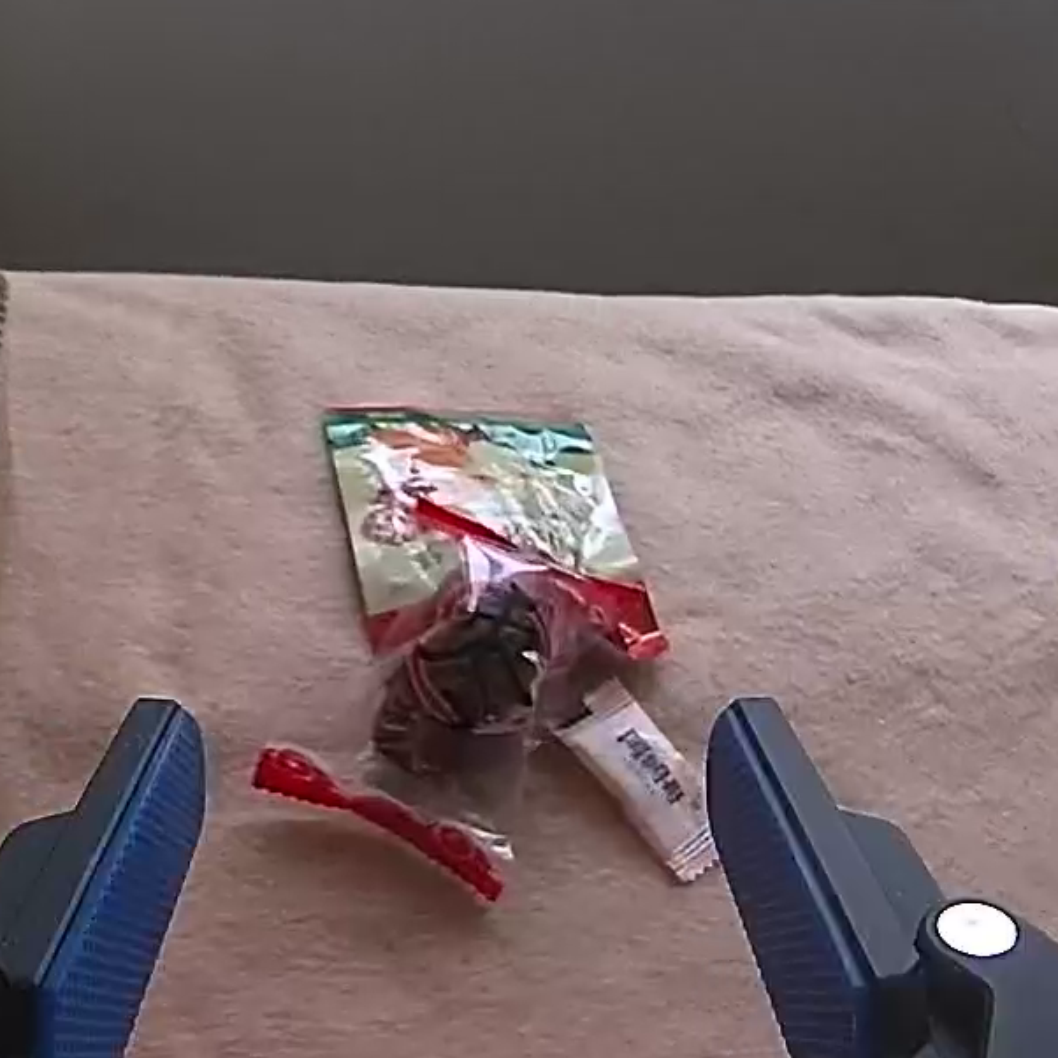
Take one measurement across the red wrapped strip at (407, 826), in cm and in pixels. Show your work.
Actual span: about 5.6 cm
Endpoints: (258, 752), (504, 874)
Apparent span = sqrt((504 - 258)^2 + (874 - 752)^2) = 275 px
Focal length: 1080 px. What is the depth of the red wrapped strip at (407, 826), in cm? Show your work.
Distance from the camera = focal length * actual span / apparent span = 1080 * 5.6 / 275 = 22.0 cm
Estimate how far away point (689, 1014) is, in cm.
19.3
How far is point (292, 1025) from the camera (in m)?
0.179
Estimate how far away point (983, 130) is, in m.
0.835
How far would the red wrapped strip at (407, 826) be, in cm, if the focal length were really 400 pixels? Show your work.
Distance from the camera = focal length * actual span / apparent span = 400 * 5.6 / 275 = 8.1 cm
